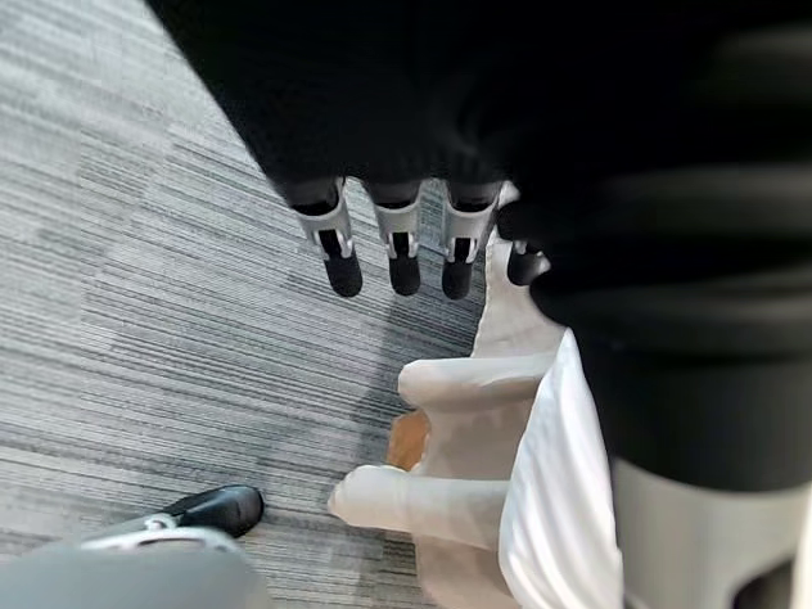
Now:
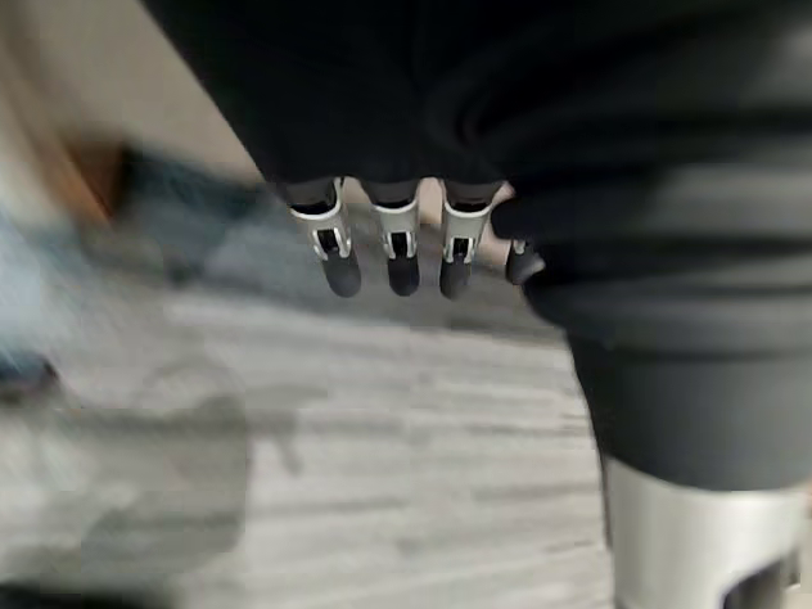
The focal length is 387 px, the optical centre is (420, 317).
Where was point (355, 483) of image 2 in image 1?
out of view
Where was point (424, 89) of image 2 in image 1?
on the gripper
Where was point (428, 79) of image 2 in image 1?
on the gripper
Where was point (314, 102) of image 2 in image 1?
on the gripper
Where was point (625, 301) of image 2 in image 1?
on the gripper
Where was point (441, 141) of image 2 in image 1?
on the gripper
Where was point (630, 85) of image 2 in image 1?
on the gripper
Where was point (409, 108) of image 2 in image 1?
on the gripper
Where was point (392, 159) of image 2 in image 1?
on the gripper
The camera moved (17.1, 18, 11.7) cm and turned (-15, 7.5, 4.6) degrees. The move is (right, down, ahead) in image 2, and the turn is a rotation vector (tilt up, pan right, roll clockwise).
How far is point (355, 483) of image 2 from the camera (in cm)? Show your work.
In image 1: out of view, so can't triangulate
Depth by eye ≈ 65.0 cm
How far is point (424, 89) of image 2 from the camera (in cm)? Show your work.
In image 1: it moves with the camera, so can't triangulate
Depth by eye ≈ 6.4 cm
